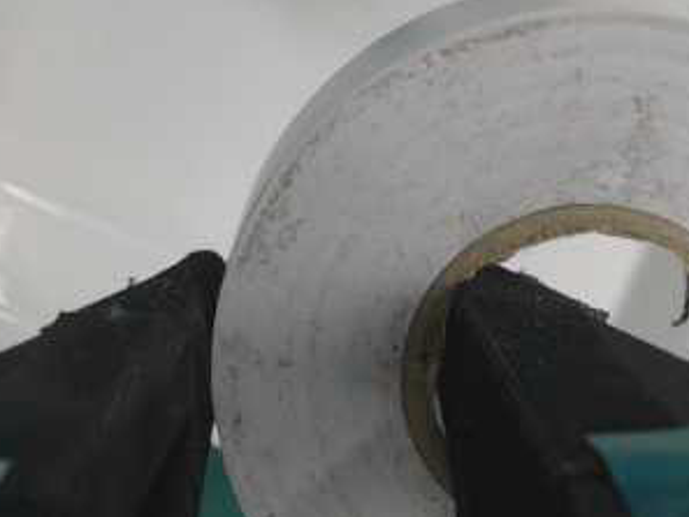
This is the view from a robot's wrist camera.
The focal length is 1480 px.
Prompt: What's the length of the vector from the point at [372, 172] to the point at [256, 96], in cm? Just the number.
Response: 19.4

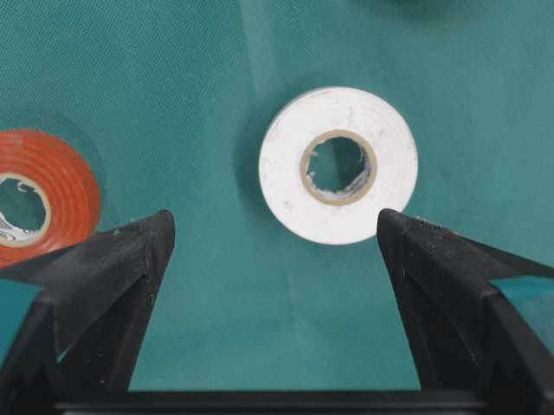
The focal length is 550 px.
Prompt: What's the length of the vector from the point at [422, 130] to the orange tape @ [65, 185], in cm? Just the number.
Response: 17.8

